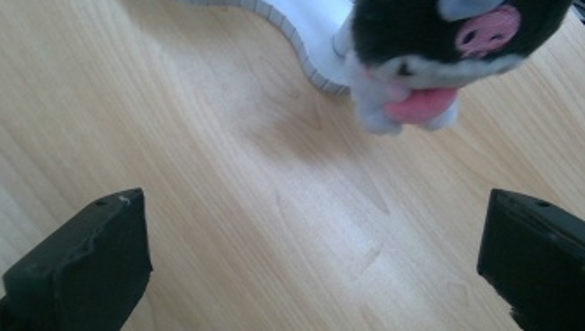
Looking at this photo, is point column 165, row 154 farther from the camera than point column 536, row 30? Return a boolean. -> true
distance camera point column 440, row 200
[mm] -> 264mm
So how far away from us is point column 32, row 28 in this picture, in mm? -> 230mm
